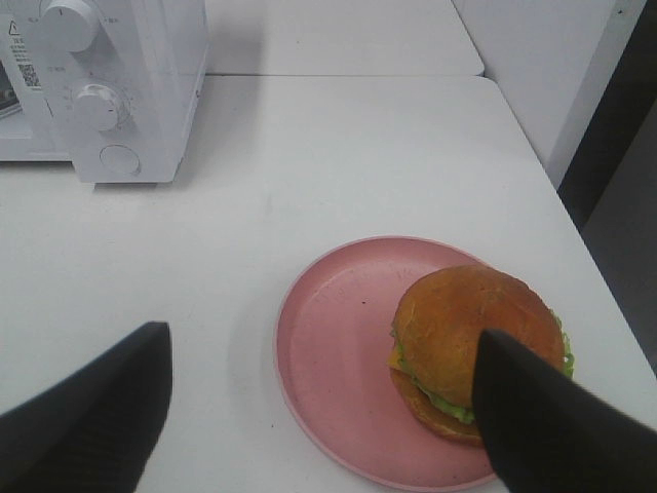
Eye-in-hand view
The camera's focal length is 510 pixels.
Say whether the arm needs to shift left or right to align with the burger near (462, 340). Right.
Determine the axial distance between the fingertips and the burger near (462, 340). Around 152 mm.
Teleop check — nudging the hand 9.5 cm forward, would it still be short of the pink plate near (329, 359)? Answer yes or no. Yes.
